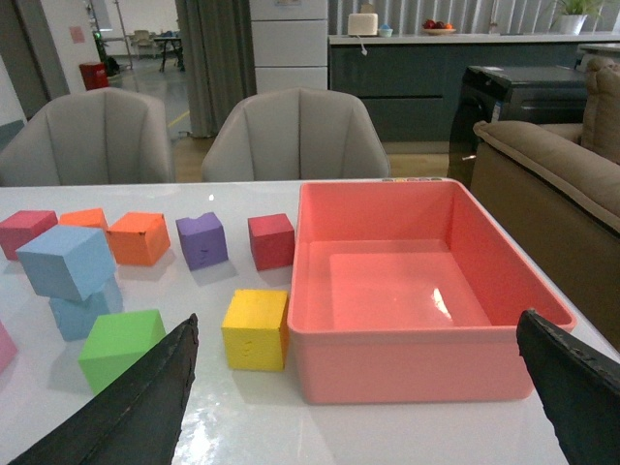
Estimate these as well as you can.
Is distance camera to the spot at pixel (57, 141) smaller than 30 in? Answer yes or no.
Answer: no
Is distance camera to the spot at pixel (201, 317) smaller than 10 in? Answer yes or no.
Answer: no
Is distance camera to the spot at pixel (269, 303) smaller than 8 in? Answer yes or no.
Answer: no
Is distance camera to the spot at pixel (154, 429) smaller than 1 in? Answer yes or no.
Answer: no
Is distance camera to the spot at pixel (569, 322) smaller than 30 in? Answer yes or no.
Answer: yes
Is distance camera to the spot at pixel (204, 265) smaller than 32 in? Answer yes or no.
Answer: yes
